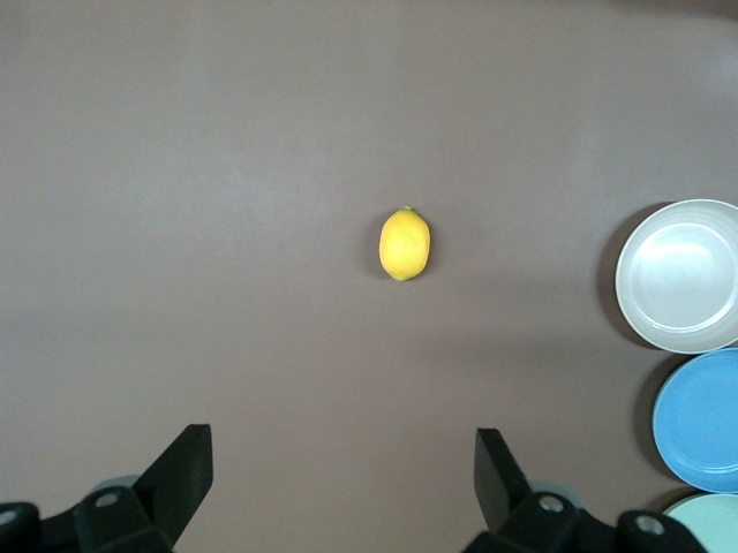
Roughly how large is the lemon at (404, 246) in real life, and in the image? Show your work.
Actual size ≈ 8.9 cm
Edge pixels: (404, 209), (404, 280)
Size in the image = 280 − 209 = 71 px
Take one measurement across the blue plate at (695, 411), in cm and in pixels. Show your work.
Actual size ≈ 17.5 cm
Edge pixels: (695, 358), (695, 486)
Size in the image = 486 − 358 = 128 px
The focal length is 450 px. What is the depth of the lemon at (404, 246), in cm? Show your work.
Distance from the camera = focal length × actual size / size in the image = 450 × 8.9 / 71 = 56.4 cm
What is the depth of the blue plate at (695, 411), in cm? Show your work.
Distance from the camera = focal length × actual size / size in the image = 450 × 17.5 / 128 = 61.5 cm
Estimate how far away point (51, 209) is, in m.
0.61
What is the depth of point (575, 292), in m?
0.60
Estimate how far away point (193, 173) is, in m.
0.60
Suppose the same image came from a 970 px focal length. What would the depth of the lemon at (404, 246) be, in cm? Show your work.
Distance from the camera = focal length × actual size / size in the image = 970 × 8.9 / 71 = 121.6 cm
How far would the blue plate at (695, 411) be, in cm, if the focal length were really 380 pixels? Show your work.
Distance from the camera = focal length × actual size / size in the image = 380 × 17.5 / 128 = 52.0 cm
